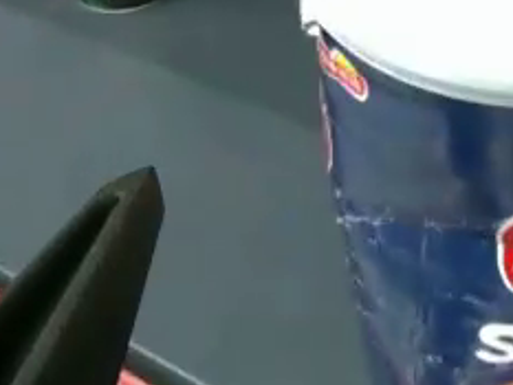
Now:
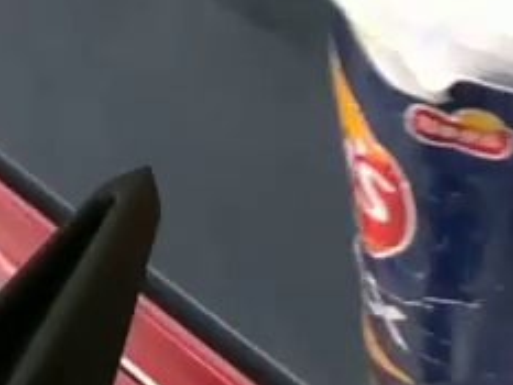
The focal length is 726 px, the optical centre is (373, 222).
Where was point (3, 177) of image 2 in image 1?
out of view
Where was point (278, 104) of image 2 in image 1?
[234, 161]
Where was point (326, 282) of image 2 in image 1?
[306, 335]
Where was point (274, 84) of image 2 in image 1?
[227, 142]
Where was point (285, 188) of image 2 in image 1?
[252, 245]
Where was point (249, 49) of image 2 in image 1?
[198, 109]
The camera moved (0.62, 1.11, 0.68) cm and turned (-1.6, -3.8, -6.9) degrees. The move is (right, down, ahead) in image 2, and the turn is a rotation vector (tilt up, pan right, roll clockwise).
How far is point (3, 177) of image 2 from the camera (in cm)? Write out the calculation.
In image 1: out of view, so can't triangulate
Depth by eye ≈ 33.2 cm
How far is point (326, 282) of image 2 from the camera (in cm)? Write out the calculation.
In image 1: (306, 335)
Lens distortion: small
Corrected for the turn = (306, 335) rotated by (1.6, 3.8, 6.9) degrees = (343, 308)
Disparity in y = 308 - 282 = 26 px
Pixels from centre = 308 - 222 = 86 px
Depth = (focal length · move down - pixels from centre · move ahead) / disparity = (726 · 1.11 - 86 · 0.68) / 26 = (805.86 - 58.48) / 26 = 747.38 / 26 = 28.7 cm
